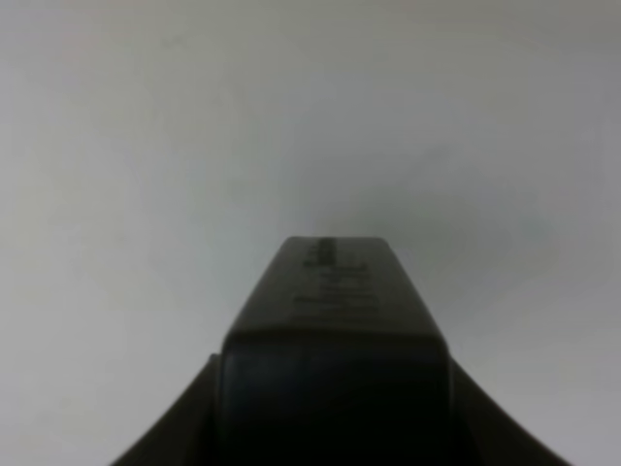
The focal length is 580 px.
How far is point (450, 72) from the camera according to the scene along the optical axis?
0.721ft

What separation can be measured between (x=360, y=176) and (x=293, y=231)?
34 mm

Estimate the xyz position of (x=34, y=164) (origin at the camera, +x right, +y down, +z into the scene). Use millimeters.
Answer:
(-103, -27, 222)

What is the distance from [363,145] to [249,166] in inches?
1.74

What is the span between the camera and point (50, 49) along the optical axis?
0.707 feet

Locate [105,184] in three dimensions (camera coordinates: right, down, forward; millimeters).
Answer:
(-78, -20, 223)

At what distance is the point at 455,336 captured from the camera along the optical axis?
0.235 metres

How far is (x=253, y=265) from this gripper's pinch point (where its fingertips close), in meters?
0.115

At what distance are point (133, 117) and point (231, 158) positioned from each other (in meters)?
0.039

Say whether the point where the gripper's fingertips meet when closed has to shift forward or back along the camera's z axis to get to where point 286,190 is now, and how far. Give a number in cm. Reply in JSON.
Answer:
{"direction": "forward", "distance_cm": 10.5}

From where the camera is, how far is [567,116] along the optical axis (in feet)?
0.733

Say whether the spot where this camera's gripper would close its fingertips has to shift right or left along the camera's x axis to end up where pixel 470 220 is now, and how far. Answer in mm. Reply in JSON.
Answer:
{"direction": "right", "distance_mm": 58}

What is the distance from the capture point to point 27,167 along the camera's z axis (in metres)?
0.222

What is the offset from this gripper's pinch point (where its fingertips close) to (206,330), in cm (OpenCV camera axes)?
(-4.6, 0.6, 11.3)

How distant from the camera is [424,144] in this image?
224 mm

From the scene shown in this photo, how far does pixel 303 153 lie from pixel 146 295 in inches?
3.25

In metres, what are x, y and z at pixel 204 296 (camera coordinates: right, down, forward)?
(-0.042, 0.023, 0.230)

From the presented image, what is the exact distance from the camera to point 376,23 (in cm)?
21.7

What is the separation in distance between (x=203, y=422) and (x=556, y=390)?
7.53 inches

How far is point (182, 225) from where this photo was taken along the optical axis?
0.226m

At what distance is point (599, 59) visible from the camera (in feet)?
0.722

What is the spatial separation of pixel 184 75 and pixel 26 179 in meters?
0.071
